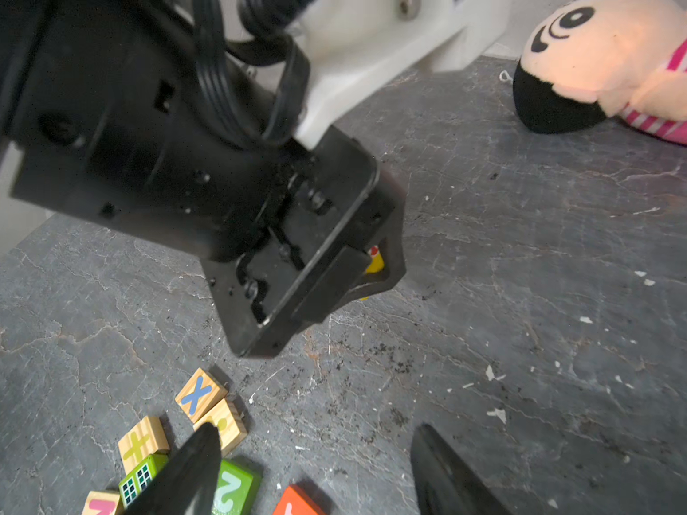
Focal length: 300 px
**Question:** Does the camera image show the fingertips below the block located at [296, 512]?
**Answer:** no

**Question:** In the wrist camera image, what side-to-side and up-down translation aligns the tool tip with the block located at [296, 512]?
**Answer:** 15 millimetres left / 123 millimetres down

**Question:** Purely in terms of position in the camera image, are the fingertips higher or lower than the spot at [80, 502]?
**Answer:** higher

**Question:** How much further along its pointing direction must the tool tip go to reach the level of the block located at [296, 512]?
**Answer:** 39 millimetres

